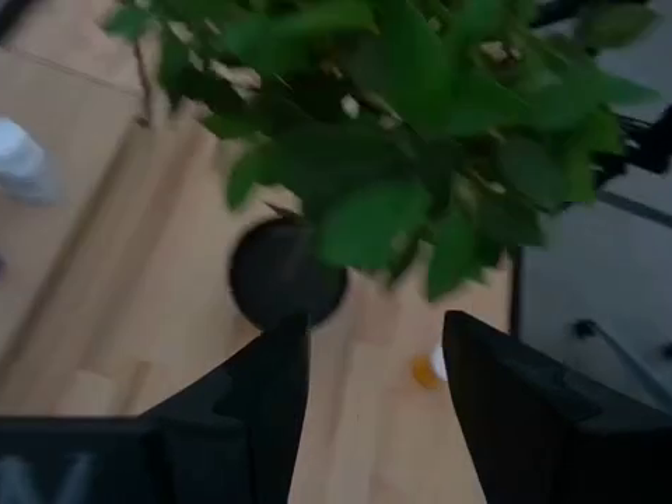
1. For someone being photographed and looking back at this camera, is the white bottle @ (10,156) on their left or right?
right
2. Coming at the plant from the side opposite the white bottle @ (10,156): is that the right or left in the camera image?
right
